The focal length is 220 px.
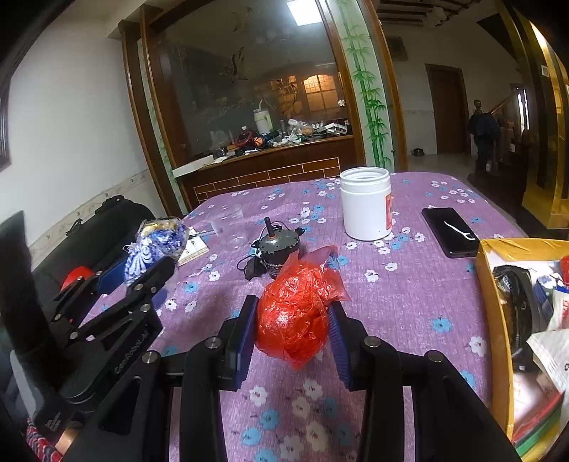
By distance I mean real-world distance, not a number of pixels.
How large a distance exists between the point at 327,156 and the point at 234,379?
119.8cm

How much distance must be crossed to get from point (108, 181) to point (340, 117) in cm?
166.7

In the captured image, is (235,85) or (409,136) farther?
(409,136)

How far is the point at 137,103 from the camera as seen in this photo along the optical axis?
1100 millimetres

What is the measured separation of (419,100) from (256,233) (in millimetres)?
4694

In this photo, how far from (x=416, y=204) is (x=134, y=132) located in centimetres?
202.0

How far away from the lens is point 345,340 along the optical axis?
7.6 centimetres

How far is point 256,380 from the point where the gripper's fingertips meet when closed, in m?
0.11

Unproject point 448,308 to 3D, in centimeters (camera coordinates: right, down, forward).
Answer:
(18.0, 7.3, 19.2)

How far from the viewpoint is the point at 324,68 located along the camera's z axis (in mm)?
954

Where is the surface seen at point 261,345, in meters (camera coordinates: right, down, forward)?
(-0.014, 0.050, 0.099)

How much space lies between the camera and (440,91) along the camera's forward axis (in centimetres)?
280.6

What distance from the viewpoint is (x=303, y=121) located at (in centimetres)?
117.4

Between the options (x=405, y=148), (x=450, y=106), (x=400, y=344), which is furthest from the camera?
(x=450, y=106)

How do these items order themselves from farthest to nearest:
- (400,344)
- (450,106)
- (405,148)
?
1. (450,106)
2. (405,148)
3. (400,344)

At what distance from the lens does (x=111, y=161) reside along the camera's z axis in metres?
1.16

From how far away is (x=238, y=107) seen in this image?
120.9 centimetres

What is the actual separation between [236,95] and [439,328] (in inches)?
60.44

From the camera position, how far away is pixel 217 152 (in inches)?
53.63

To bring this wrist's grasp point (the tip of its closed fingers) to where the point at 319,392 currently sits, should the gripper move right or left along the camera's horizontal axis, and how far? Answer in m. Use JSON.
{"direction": "right", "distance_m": 0.025}

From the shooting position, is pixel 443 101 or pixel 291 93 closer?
pixel 291 93

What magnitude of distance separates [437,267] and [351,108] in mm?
1065

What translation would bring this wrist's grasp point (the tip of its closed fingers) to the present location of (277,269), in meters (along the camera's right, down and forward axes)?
(-0.018, -0.001, 0.169)

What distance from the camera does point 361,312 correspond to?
8.93 inches

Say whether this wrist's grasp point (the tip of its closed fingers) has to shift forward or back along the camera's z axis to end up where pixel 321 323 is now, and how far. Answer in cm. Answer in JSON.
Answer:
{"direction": "back", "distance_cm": 2.7}

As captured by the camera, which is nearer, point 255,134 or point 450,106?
point 255,134

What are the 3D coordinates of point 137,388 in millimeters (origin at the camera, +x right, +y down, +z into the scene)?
(-51, 48, 47)
